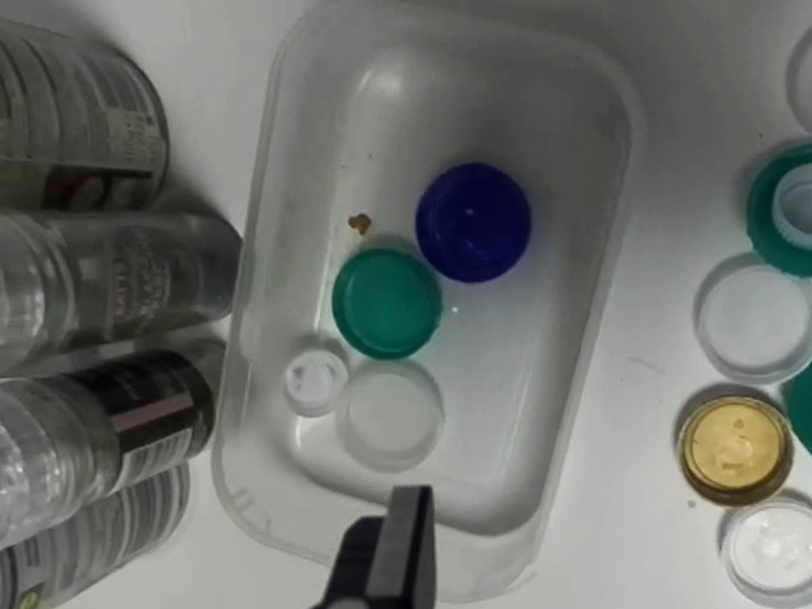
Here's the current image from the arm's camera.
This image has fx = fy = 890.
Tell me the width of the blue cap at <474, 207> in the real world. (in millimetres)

Approximately 40 mm

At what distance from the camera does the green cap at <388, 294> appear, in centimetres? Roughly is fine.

Approximately 32 cm

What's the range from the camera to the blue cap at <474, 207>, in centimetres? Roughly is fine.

Approximately 31 cm

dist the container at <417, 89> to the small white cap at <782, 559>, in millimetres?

Approximately 211 mm

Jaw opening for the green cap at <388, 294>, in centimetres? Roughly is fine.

Approximately 4 cm

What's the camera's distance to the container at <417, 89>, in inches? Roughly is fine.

Approximately 12 in

